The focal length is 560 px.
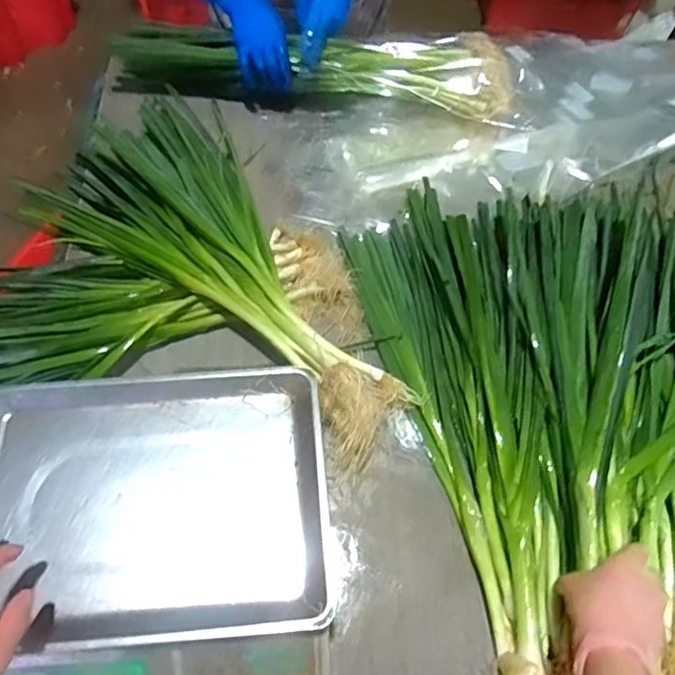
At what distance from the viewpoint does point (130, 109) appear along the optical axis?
0.884 metres

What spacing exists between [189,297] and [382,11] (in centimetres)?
69.0

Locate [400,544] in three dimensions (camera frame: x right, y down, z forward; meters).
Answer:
(0.070, 0.230, 0.624)

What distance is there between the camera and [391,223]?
81.4 cm

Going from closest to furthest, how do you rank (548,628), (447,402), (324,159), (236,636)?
(236,636), (548,628), (447,402), (324,159)

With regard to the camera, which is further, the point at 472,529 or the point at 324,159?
the point at 324,159

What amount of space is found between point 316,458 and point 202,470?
0.372 ft

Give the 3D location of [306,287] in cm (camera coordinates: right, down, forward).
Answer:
(-4.0, -6.5, 73.3)

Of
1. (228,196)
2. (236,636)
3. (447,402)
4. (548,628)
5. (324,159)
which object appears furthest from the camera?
(324,159)

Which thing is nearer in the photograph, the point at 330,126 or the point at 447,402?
the point at 447,402

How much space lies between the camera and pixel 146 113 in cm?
87.8

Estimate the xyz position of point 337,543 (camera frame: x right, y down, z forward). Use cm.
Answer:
(0.0, 22.8, 62.0)

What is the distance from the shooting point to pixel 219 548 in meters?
0.515

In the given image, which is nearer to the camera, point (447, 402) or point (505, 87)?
point (447, 402)

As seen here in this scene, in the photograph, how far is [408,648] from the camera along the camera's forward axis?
1.889 ft

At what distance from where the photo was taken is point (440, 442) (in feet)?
2.195

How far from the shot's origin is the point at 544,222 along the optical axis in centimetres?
75.7

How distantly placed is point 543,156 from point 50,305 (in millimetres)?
739

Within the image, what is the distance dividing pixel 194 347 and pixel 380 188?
0.360 metres

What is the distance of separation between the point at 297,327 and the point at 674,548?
476 millimetres

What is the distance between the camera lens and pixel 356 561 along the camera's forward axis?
615 millimetres

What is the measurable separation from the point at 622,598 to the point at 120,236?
0.700 meters

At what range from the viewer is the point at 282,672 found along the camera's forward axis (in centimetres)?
50.2
